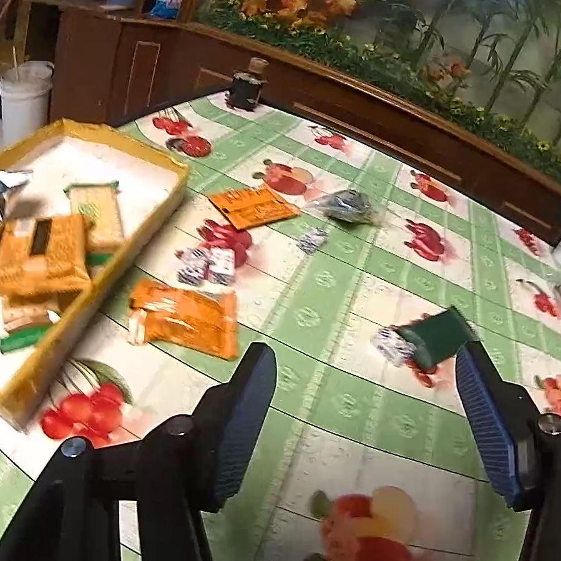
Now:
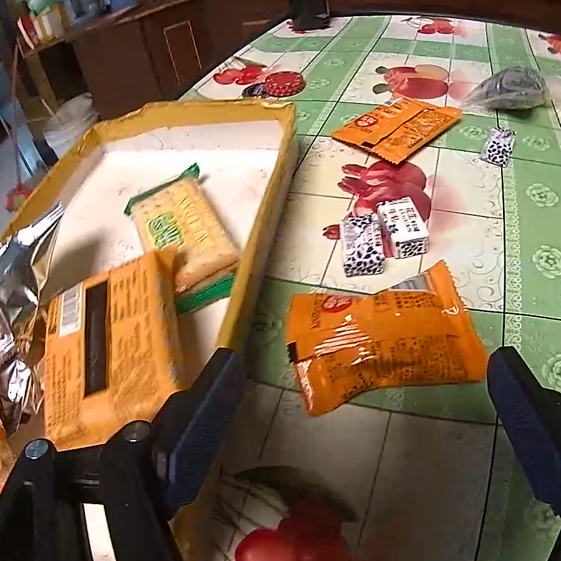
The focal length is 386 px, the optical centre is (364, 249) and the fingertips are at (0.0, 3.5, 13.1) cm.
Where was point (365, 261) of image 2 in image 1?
[190, 275]
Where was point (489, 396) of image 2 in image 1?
[230, 370]
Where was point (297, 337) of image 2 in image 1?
[136, 296]
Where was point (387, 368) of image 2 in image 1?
[178, 330]
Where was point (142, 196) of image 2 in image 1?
[79, 185]
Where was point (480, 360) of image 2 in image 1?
[233, 349]
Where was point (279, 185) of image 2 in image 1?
[161, 213]
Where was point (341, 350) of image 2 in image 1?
[157, 311]
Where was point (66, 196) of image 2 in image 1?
[27, 160]
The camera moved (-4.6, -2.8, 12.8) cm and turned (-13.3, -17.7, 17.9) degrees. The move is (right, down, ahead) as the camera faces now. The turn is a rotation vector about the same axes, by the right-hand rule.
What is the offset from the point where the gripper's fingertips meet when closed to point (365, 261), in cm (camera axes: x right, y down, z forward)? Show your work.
Match in image 1: (190, 275)
Lens distortion: too large to triangulate
Depth by eye ≈ 19.1 cm
Right of the camera = (x − centre x) × depth / focal length = (365 − 364) × 19.1 / 386 = 0.0 cm
Down from the camera = (y − centre y) × depth / focal length = (261 − 249) × 19.1 / 386 = 0.6 cm
From the fingertips = (right, down, depth) − fingertips = (0.0, 0.6, 19.1) − (0.0, 3.5, 13.1) = (0.0, -2.9, 6.0) cm
Is that point where the fingertips would close? no
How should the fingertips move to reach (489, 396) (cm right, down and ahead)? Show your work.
Match in image 1: (230, 370)
Lens distortion: large, but it has little effect on this depth
Without the rotation = (230, 370) rotated by (13.3, 17.7, -17.9) degrees = (382, 288)
Parallax in y = 288 − 396 = -108 px
Pixels from centre = 288 − 249 = 39 px
Depth = (focal length × move down − pixels from centre × move ahead) / parallax = (386 × (-2.8) − 39 × 12.8) / (-108) = (-1080.8 − 499.2) / (-108) = -1580 / (-108) = 14.6 cm
Right of the camera ≈ 5.2 cm
Down from the camera ≈ 6.1 cm
From the fingertips = (right, down, depth) − fingertips = (5.2, 6.1, 14.6) − (0.0, 3.5, 13.1) = (5.2, 2.6, 1.5) cm
Is that point where the fingertips would close? no
